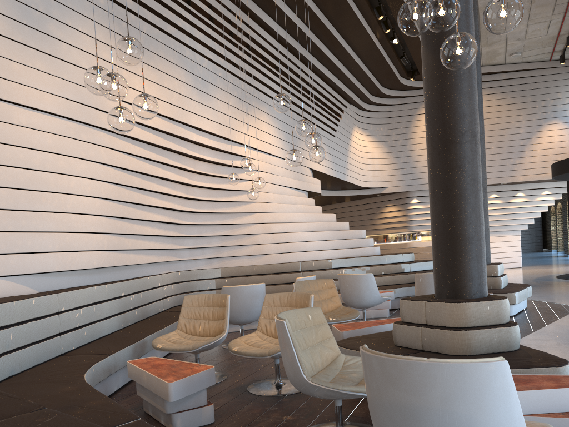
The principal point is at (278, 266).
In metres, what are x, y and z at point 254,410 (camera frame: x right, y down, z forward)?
(-0.18, 1.05, 3.57)

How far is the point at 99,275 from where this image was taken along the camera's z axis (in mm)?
5299

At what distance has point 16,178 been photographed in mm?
4100

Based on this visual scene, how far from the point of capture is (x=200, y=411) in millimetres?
3285

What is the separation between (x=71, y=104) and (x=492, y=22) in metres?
3.87

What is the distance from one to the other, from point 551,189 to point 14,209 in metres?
16.1

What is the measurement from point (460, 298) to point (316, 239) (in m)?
5.71

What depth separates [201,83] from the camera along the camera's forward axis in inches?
269

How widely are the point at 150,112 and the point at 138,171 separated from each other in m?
2.66

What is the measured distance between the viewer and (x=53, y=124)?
4.48 m

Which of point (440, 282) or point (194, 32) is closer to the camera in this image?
point (440, 282)

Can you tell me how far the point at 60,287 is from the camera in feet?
15.1

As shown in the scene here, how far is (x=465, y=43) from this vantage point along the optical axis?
2.24 m

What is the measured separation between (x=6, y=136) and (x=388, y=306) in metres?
5.56

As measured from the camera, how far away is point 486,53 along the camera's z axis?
1348 cm

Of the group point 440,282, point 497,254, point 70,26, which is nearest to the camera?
point 440,282

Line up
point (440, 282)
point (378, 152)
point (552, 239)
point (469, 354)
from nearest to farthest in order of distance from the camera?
point (469, 354)
point (440, 282)
point (378, 152)
point (552, 239)

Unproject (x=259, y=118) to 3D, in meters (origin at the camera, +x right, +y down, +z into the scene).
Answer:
(-0.33, -2.57, 8.50)

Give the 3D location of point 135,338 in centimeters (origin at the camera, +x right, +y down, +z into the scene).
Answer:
(-141, 71, 483)

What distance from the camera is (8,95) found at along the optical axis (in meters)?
4.05

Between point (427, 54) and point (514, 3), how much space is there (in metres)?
1.47

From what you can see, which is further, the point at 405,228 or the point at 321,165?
the point at 405,228

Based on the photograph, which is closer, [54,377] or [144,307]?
[54,377]
